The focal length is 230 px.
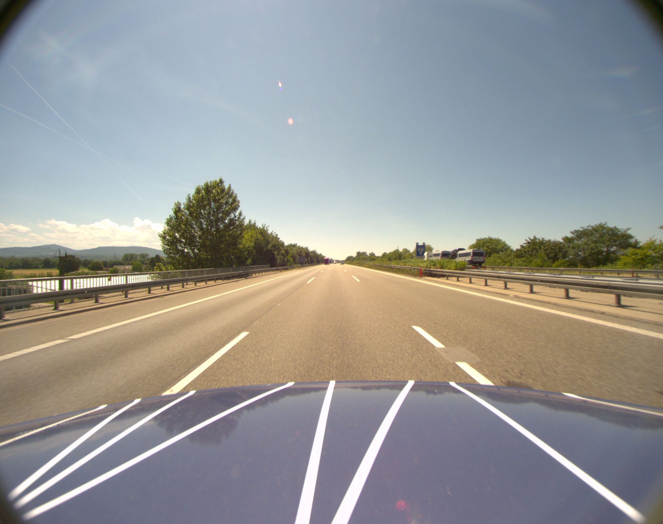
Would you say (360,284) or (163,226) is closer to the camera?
(360,284)

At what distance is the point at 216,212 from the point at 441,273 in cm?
2206

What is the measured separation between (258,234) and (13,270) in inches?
1927

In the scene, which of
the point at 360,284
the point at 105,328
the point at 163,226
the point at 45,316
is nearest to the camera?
the point at 105,328

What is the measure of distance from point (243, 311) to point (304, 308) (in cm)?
208

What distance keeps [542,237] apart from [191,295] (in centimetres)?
5216

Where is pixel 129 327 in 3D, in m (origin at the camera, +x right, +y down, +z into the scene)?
(-5.67, 1.75, 6.48)

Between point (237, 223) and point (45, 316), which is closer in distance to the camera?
point (45, 316)

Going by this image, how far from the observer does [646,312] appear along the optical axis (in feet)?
19.5

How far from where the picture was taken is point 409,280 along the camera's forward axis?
17245 millimetres

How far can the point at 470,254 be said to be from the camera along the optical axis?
36250 mm

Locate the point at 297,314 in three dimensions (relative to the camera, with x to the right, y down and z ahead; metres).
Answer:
(-1.12, 1.59, 7.46)

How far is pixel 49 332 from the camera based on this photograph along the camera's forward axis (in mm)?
6168

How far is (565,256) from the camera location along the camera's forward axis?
32.8 metres

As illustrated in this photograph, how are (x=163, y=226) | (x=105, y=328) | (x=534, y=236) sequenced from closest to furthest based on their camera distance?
(x=105, y=328) < (x=163, y=226) < (x=534, y=236)

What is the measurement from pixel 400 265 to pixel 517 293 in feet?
58.9

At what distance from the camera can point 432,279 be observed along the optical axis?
1646cm

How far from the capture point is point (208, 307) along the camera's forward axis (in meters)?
9.02

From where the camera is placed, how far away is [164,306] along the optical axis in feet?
31.5

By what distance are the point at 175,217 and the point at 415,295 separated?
923 inches

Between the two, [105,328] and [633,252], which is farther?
[633,252]

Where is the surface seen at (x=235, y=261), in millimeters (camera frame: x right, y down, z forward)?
(-12402, -390, 29699)

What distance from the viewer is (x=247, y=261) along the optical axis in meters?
32.4
